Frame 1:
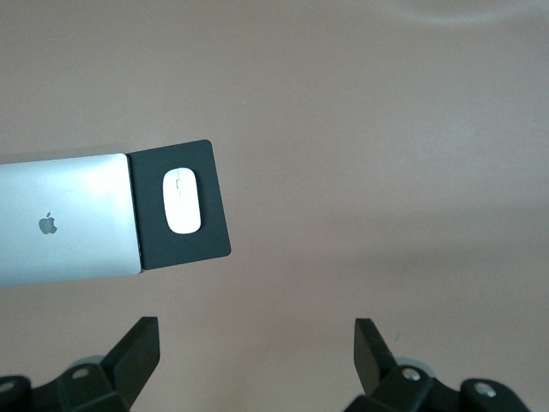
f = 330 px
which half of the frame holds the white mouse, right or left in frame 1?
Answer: left
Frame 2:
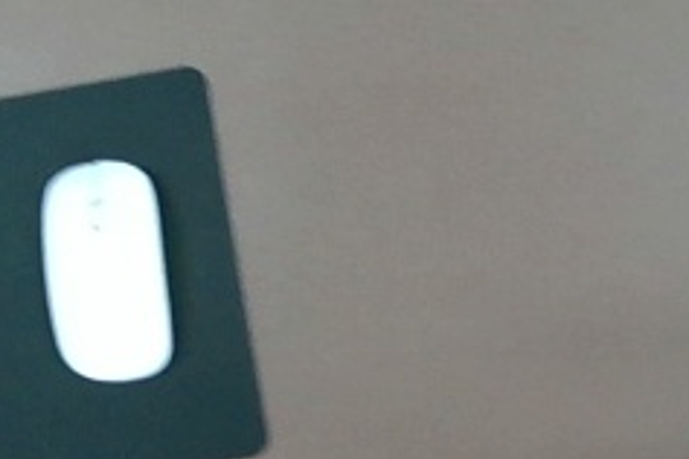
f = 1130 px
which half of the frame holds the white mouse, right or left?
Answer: left
